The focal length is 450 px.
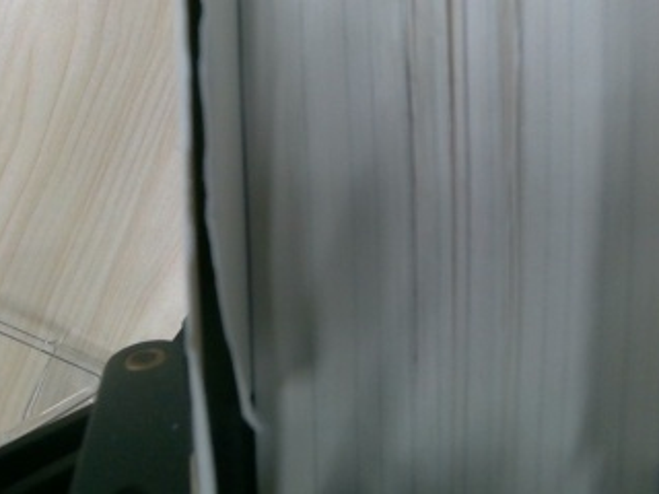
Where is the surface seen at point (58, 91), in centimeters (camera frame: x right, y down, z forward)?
(-14.9, -8.5, 25.0)

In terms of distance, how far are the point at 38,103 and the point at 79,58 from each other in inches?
1.33

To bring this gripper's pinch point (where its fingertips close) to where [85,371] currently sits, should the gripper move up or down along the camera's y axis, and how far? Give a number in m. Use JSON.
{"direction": "down", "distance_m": 0.062}

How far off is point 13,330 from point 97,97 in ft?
0.454

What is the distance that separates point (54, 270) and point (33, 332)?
3.7 cm

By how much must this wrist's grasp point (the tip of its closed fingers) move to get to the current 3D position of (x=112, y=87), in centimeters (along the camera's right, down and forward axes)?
(-13.3, -9.5, 13.6)

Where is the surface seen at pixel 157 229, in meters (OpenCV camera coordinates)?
(-0.094, -0.010, 0.250)

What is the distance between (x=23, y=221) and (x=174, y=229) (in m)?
0.085

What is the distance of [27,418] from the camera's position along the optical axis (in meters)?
0.258

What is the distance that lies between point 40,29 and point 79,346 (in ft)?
0.577

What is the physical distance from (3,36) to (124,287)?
0.501ft

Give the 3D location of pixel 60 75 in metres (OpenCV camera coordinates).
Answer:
(-0.147, -0.094, 0.250)

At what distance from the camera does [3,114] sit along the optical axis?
0.253m

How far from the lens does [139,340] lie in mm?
252

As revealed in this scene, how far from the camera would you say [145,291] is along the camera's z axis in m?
0.251

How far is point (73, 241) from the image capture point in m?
0.253

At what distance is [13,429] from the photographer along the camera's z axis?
258 mm

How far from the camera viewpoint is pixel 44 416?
0.257m

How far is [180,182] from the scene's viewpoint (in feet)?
0.814

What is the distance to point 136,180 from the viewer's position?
0.249 m

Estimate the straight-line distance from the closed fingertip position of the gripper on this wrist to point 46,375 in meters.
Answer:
0.234
